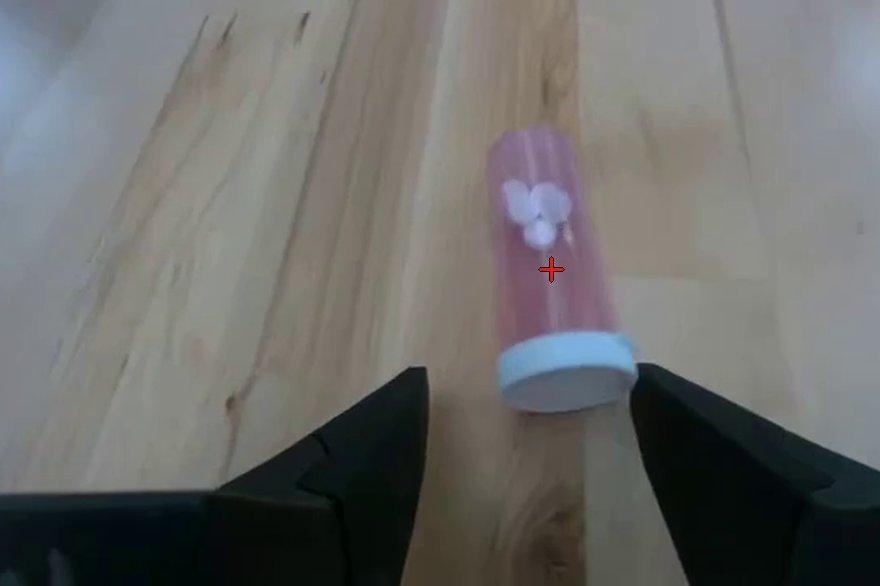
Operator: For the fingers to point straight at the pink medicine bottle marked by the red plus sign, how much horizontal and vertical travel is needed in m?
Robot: 0.006 m to the right / 0.020 m up.
